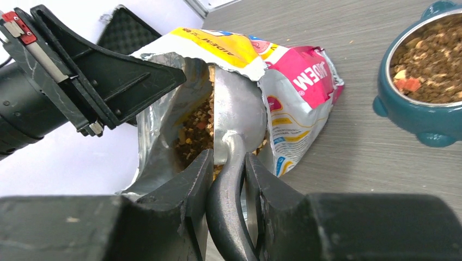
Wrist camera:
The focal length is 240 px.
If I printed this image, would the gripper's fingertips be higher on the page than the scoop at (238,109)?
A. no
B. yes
A

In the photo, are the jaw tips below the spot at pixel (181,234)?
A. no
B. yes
A

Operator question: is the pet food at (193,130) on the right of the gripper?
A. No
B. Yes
A

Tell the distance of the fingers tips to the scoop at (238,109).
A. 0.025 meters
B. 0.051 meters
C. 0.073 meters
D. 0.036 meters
D

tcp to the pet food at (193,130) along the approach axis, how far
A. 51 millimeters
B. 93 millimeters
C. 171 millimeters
C

